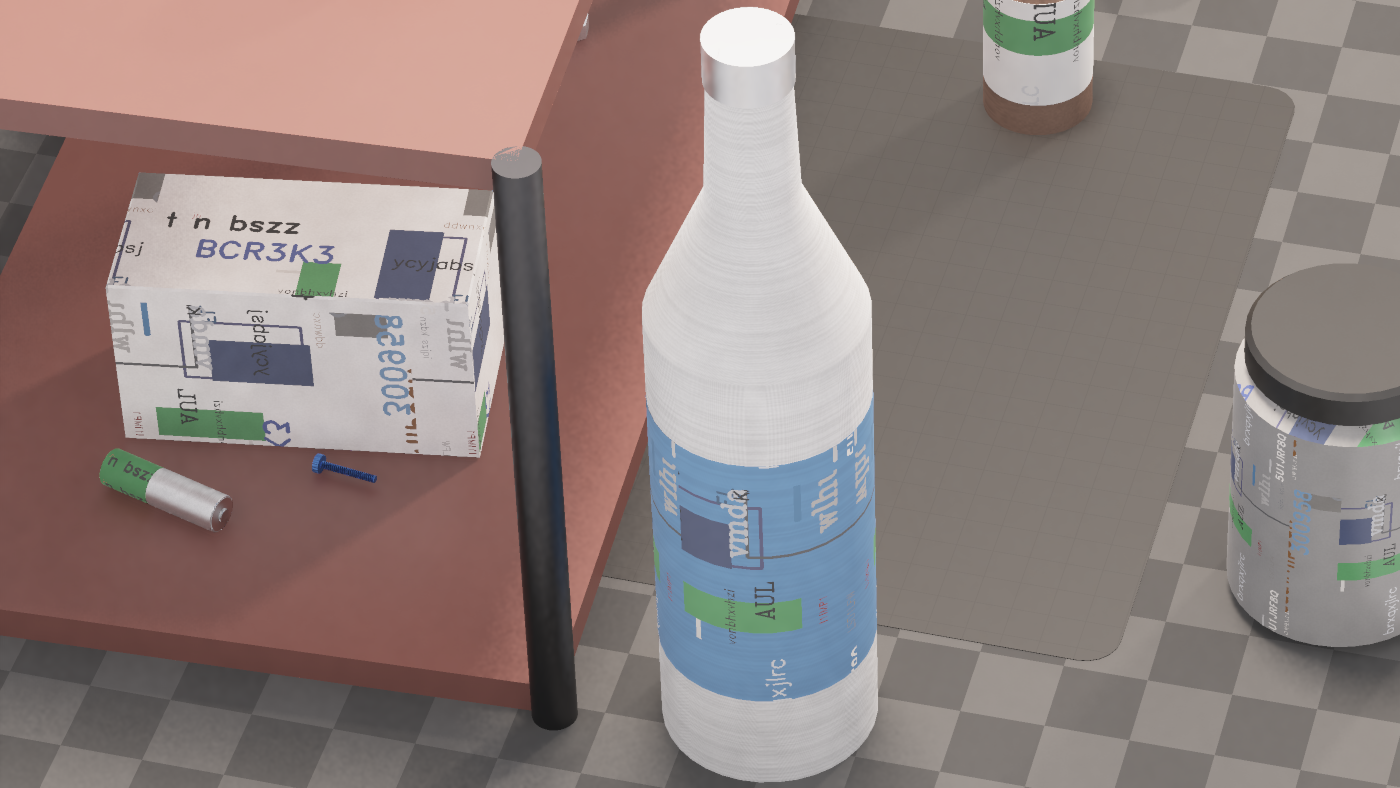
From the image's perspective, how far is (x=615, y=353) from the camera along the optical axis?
216.1cm

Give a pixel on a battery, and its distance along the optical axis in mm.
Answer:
(166,490), 2096 mm

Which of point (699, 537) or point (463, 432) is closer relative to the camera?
point (699, 537)

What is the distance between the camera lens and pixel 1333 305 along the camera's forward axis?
2.005m

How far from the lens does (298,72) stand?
1.909 meters

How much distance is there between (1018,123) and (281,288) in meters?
0.337

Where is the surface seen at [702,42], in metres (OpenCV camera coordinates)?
(0.001, -0.111, 1.838)

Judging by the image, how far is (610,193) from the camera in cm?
222.9

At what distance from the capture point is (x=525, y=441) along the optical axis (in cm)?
194.4

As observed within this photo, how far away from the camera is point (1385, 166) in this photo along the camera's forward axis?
7.372 feet

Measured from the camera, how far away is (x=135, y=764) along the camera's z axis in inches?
79.95

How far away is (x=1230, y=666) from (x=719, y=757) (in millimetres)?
186

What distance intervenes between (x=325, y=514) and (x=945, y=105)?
0.333m

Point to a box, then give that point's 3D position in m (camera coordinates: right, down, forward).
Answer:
[307, 314], at (-0.141, -0.029, 2.083)

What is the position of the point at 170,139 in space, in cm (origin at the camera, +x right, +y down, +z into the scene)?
(-17.3, -8.3, 189.9)

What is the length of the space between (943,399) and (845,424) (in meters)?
0.242

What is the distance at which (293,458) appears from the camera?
2125mm

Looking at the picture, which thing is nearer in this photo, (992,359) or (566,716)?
(566,716)
